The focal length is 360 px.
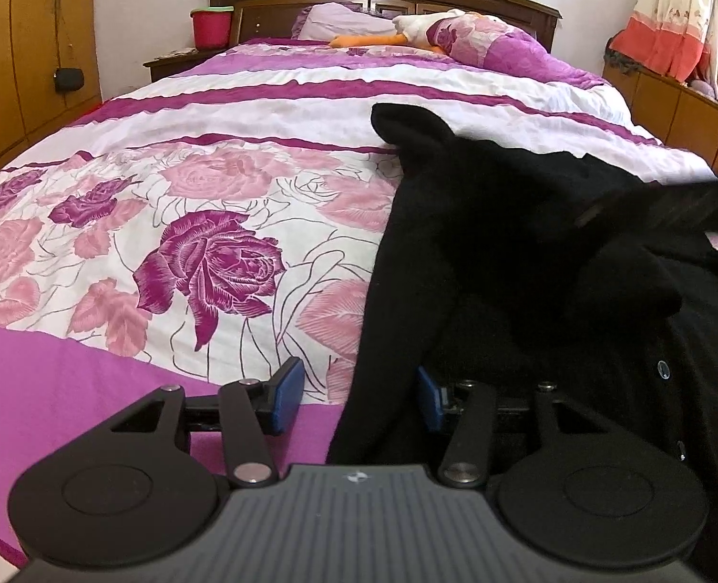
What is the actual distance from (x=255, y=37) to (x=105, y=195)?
6.273 feet

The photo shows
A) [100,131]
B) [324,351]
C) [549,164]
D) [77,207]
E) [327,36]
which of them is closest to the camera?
[324,351]

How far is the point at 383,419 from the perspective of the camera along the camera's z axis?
0.417 ft

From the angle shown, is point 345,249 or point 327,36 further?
point 327,36

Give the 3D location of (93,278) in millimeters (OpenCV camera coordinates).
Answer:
(-167, -7, 179)

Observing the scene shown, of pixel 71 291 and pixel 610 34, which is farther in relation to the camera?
pixel 610 34

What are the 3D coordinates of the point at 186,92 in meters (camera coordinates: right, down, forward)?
(-0.391, -0.447, 0.645)

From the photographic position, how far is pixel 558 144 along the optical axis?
1.331 ft

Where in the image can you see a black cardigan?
(526, 270)

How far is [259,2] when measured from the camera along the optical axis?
4.827ft

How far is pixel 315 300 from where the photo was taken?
0.179 meters

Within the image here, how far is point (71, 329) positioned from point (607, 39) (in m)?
2.971

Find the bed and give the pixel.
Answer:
[272,102]

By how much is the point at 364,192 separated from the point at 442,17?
138.5 cm

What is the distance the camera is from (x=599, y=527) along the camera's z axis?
38 mm

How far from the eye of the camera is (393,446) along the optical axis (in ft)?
0.406

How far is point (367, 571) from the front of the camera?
1.51 inches

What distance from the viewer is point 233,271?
186 mm

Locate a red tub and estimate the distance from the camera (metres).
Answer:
(212, 27), 1.451 metres

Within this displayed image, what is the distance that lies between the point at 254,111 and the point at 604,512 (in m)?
0.495
